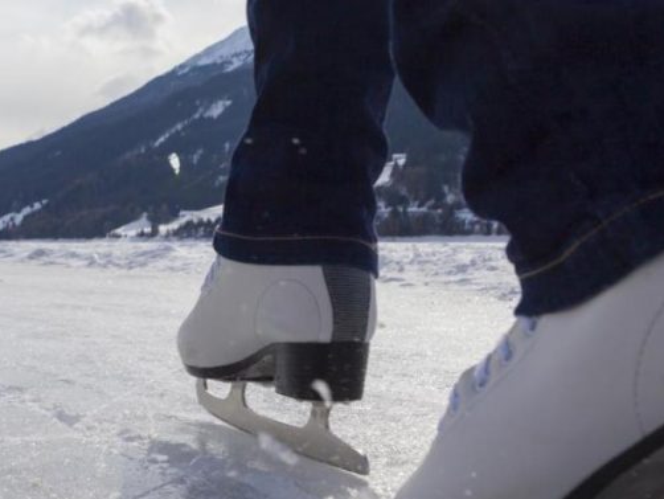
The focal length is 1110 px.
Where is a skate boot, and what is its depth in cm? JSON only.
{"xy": [283, 347], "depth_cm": 94.2}
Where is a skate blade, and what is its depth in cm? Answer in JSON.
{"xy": [285, 433], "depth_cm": 91.3}
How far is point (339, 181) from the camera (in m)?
0.986
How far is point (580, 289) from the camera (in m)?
0.602
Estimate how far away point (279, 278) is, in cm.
96.0
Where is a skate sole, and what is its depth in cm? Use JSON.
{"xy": [300, 371], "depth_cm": 92.5}
